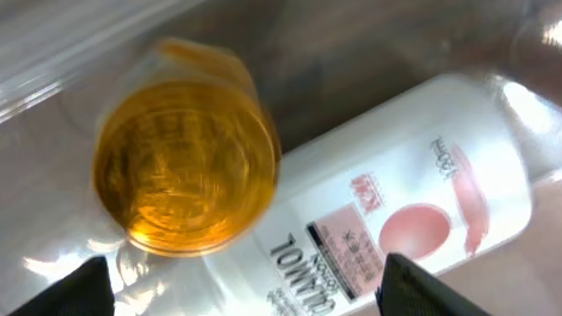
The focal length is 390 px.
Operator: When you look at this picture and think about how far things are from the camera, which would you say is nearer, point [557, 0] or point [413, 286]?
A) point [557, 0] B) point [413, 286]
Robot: B
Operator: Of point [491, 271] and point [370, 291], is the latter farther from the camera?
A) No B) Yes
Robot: A
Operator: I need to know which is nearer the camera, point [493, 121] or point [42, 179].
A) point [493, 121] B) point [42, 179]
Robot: A
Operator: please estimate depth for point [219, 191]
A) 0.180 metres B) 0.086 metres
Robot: B
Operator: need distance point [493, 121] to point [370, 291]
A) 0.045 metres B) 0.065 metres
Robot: B
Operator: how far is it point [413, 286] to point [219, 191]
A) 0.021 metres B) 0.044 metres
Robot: B
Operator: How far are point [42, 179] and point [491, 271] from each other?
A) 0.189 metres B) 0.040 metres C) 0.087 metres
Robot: A
